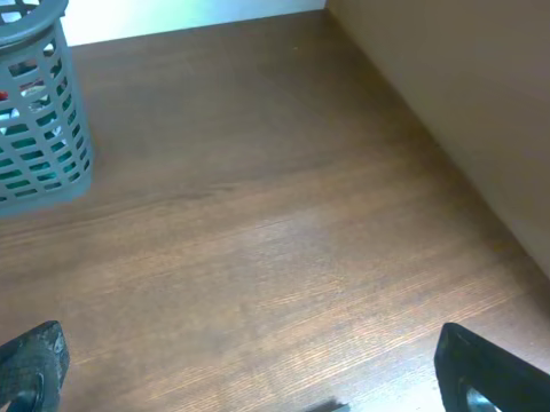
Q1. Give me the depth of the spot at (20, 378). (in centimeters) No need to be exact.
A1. 7 cm

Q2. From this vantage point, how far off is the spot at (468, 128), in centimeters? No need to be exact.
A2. 61 cm

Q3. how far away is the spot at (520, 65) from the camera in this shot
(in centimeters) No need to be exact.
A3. 51 cm

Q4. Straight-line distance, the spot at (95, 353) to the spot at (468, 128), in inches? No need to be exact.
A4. 25 in

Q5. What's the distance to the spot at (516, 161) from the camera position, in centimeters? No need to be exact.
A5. 55 cm

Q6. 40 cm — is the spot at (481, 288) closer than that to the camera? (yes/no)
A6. no

